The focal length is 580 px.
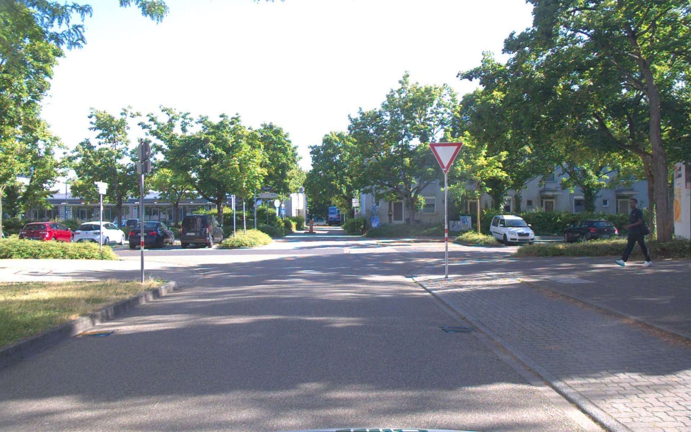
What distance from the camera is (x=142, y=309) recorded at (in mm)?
10283

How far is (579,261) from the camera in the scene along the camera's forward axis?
16.6m

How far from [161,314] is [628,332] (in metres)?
7.05

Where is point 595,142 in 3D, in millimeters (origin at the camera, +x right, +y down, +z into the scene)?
(7381, -2011, 17595)

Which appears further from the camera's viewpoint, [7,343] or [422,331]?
[422,331]

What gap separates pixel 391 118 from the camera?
43.7 metres

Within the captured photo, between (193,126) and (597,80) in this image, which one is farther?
(193,126)

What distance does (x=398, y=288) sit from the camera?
12.6m

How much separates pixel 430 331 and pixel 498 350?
50.7 inches

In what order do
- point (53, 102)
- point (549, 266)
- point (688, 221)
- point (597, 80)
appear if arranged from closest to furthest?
point (549, 266)
point (597, 80)
point (688, 221)
point (53, 102)

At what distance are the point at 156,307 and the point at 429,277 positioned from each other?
278 inches

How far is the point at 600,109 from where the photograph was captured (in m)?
18.9

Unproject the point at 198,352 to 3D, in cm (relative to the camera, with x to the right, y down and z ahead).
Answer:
(-178, 155, 676)

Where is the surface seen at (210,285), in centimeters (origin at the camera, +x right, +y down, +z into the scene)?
(-333, 165, 1376)

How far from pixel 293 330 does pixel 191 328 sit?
150cm

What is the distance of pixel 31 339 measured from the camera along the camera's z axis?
278 inches

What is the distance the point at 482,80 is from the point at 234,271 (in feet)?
36.0

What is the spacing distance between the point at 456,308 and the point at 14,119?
20.5m

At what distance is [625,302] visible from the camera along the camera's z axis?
908cm

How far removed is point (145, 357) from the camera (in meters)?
6.53

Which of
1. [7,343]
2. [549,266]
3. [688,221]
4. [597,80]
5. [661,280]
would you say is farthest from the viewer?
[688,221]

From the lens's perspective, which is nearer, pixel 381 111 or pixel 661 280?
pixel 661 280

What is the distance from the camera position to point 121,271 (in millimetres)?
17138
